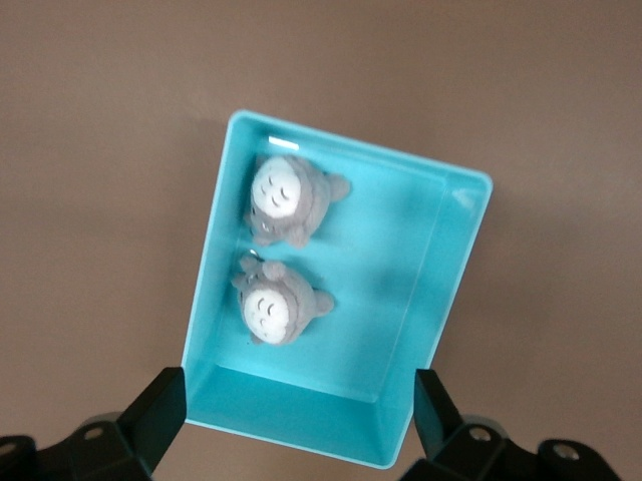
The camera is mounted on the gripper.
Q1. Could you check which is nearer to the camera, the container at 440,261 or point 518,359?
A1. The container at 440,261

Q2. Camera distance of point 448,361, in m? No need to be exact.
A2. 0.49 m

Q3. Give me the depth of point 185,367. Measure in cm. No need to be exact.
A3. 39 cm

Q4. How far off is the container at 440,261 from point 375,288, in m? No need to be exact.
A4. 0.09 m

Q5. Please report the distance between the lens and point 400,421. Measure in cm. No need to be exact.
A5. 42 cm

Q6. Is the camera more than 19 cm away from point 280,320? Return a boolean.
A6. True

